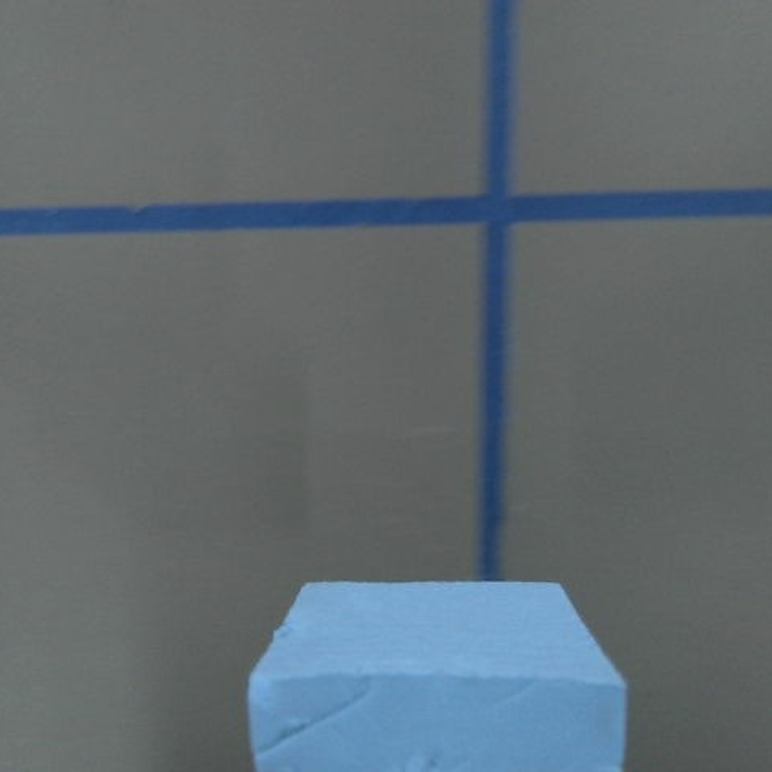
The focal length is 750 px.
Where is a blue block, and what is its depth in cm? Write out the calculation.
Location: (435, 676)
Edge pixels: (251, 677), (620, 677)
Apparent span = 620 - 251 = 369 px
Physical span: about 6.4 cm
Depth = focal length * physical span / apparent span = 750 * 6.4 / 369 = 13.0 cm
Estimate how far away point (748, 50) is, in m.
0.282
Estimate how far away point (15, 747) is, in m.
0.298
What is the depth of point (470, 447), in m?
0.290
